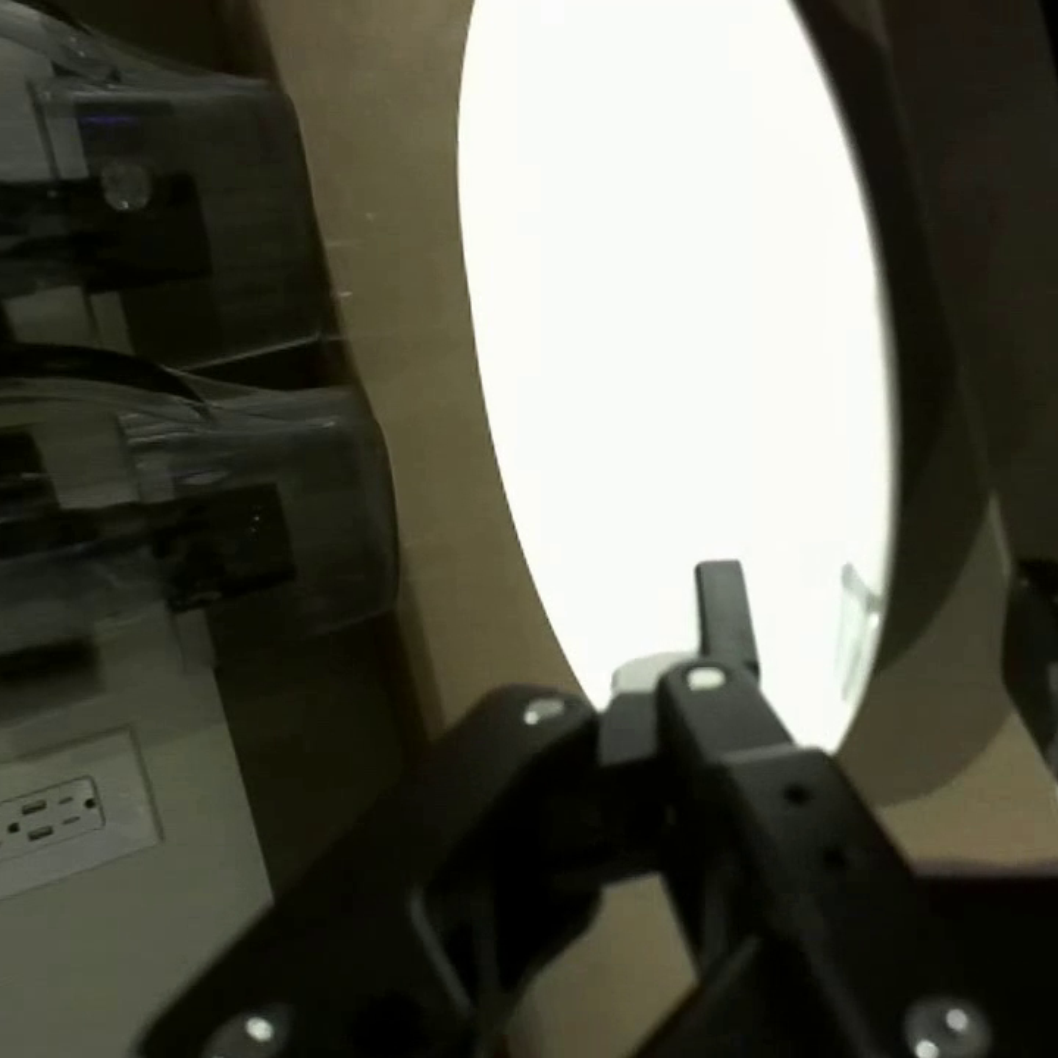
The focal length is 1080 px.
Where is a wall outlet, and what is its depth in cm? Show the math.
Location: (31, 820)
Edge pixels: (15, 760), (55, 880)
Span in pixels = √((55 - 15)² + (880 - 760)²) = 126 px
Physical span ≈ 7.8 cm
Distance = focal length × physical span / span in pixels = 1080 × 7.8 / 126 = 66.9 cm
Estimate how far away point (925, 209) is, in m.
0.19
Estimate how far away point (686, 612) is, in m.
0.25
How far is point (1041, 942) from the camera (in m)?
0.09
